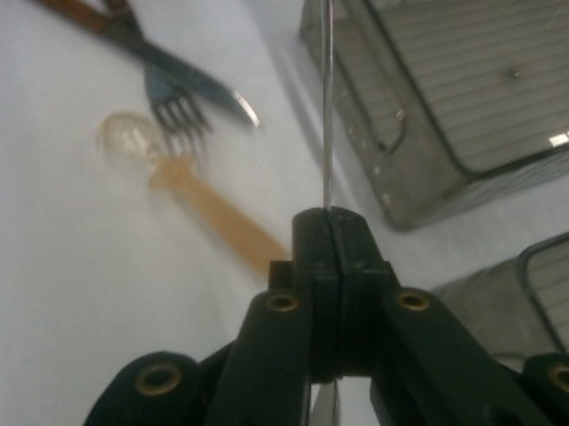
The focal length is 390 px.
At what distance from the camera does pixel (22, 66) appear? (in m) Digits only.
0.223
What is the range offset of pixel (11, 135) behind pixel (543, 157)? (in m) Digits only.
0.062
closer one? pixel (47, 352) / pixel (459, 55)
pixel (47, 352)
When you look at this photo, can you tell me which of the two, pixel (354, 313) or pixel (367, 123), is positioned farther away from the camera that took it?
pixel (367, 123)
